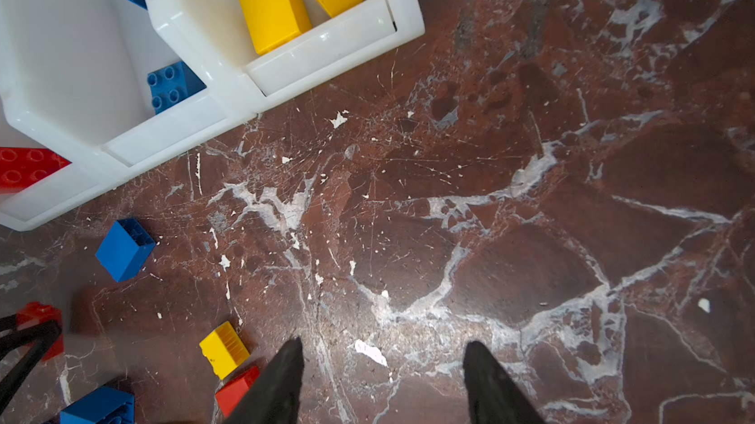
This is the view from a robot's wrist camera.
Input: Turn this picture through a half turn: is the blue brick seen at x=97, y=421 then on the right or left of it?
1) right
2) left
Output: 1
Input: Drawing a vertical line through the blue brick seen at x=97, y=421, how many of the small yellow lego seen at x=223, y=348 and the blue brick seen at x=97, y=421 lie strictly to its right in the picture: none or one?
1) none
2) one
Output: 2
